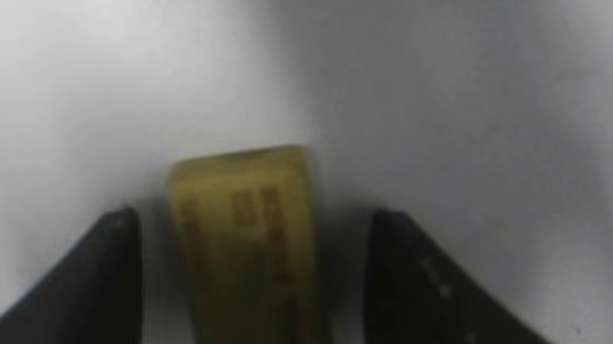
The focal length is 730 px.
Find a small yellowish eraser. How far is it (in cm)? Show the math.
Pixel: (243, 222)
Endpoints: (186, 269), (315, 251)
Apparent size = sqrt((315 - 186)**2 + (269 - 251)**2) = 130 px
Real size ~ 2.0 cm
Distance = focal length * real size / apparent size = 730 * 2.0 / 130 = 11.2 cm
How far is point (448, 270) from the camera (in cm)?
9.6
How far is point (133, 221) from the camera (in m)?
0.113
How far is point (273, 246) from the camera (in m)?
0.112
